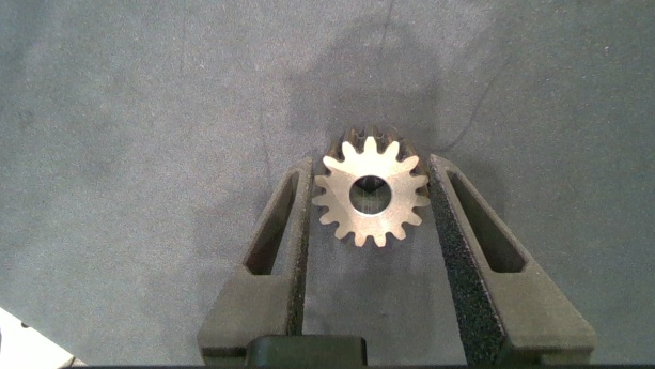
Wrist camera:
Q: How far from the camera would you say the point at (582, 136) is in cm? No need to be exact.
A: Maybe 13cm.
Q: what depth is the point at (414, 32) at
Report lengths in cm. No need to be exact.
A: 13cm or so.
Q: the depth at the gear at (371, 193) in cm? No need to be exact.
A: Around 13cm.
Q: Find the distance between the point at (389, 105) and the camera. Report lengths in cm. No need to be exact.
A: The depth is 14cm.
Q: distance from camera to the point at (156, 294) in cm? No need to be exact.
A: Looks like 18cm.
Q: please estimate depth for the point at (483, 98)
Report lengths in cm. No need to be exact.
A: The camera is 13cm from the point at (483, 98).
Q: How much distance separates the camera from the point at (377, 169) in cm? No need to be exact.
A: 12cm, roughly.
